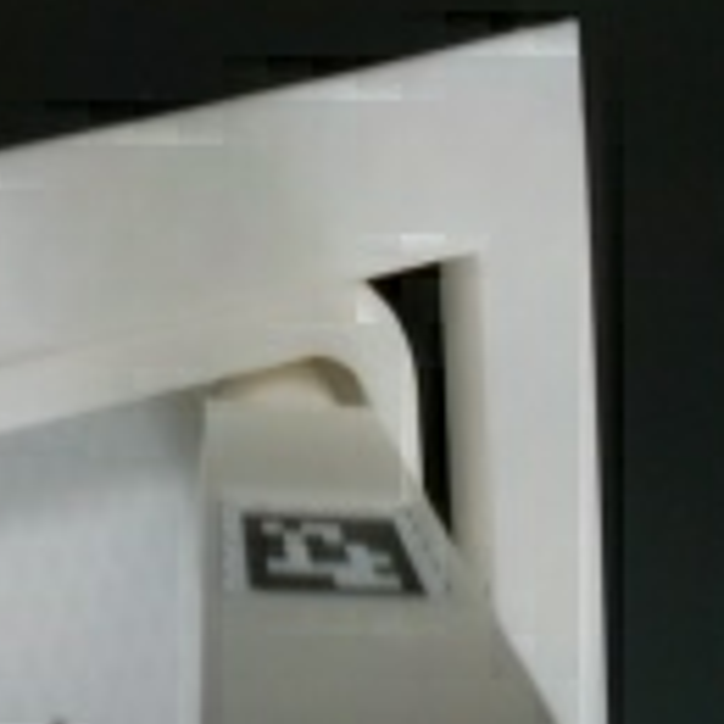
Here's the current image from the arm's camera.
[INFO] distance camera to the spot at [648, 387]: 8 inches
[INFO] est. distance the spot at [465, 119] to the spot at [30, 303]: 3 inches
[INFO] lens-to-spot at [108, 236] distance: 6 inches
